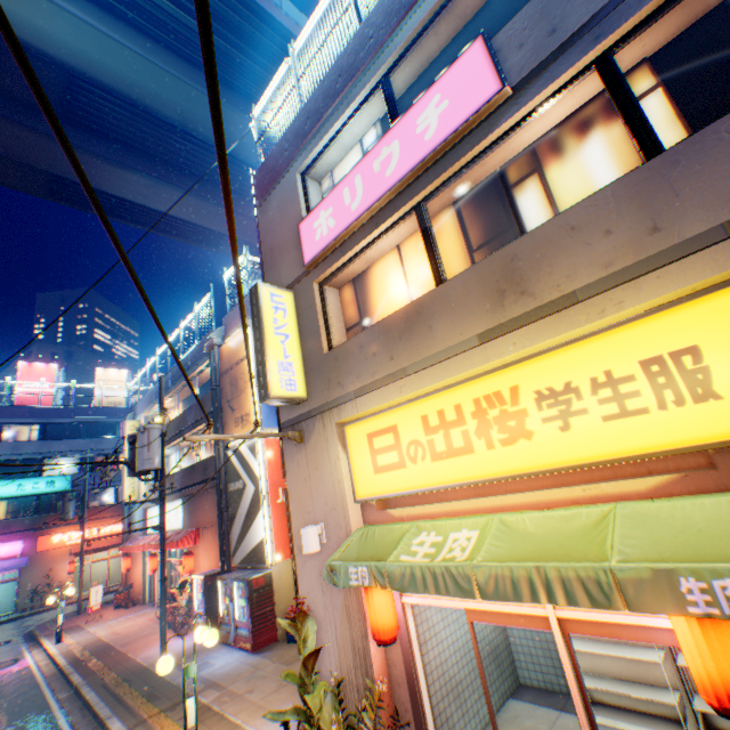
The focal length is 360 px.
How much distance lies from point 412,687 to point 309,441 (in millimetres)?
4145

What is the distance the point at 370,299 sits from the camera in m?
7.32

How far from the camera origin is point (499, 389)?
4730mm

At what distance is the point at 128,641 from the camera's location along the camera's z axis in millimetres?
14828

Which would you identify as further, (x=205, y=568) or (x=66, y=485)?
(x=66, y=485)

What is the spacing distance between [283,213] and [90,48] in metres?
16.0

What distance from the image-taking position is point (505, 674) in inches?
276

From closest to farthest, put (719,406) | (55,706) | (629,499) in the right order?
(719,406) < (629,499) < (55,706)

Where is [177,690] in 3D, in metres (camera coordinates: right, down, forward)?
(-4.98, 8.64, 9.69)

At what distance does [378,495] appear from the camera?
19.8 ft

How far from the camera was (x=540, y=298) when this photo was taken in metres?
4.35

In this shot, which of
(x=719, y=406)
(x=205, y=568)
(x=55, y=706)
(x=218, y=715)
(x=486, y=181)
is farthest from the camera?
(x=205, y=568)

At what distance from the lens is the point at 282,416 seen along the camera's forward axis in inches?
317

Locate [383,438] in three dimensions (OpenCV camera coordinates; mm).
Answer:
(312, 1220, 6051)

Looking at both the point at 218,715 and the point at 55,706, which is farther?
the point at 55,706

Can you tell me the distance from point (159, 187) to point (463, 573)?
27485 mm

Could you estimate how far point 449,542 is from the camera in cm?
464

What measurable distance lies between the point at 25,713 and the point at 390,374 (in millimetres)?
15010

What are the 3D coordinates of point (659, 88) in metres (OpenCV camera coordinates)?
(3.41, -3.20, 4.22)

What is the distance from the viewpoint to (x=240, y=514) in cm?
1397

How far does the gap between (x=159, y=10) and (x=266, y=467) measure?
20.7 metres

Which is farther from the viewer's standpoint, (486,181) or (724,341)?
(486,181)

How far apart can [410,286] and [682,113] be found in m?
3.98
